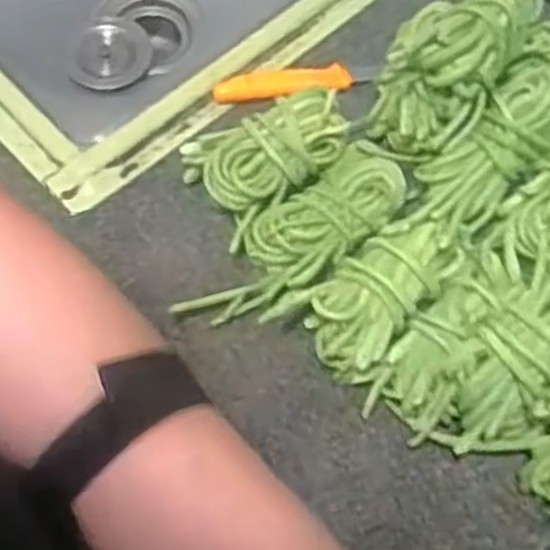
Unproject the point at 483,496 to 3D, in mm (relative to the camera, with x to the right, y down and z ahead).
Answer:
(122, 130, 498)

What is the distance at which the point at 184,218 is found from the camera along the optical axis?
0.555 meters

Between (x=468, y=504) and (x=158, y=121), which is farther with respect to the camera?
(x=158, y=121)

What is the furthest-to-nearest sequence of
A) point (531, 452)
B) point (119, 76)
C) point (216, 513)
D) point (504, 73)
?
point (119, 76) → point (504, 73) → point (531, 452) → point (216, 513)

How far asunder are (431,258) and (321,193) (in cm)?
8.1

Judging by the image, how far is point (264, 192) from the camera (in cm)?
52.3

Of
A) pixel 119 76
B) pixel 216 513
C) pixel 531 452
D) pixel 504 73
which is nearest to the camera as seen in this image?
pixel 216 513

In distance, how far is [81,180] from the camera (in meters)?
0.552

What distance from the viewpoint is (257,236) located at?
52.0 cm

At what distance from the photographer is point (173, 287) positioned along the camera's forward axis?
1.756 ft

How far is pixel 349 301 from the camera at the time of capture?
487 millimetres

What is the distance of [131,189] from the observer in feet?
1.835

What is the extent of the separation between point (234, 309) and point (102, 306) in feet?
0.663

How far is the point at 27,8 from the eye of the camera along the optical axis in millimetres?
855

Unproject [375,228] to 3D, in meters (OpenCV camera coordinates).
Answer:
(0.063, -0.030, 0.528)

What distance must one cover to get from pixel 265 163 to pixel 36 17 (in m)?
0.445

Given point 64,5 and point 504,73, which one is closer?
point 504,73

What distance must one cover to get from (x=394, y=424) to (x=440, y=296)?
0.270 feet

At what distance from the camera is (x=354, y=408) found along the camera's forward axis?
0.513 metres

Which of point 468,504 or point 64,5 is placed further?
point 64,5

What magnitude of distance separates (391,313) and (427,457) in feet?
0.296

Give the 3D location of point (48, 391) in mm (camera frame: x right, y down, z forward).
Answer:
(-82, 42, 304)

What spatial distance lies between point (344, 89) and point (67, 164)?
0.662 ft
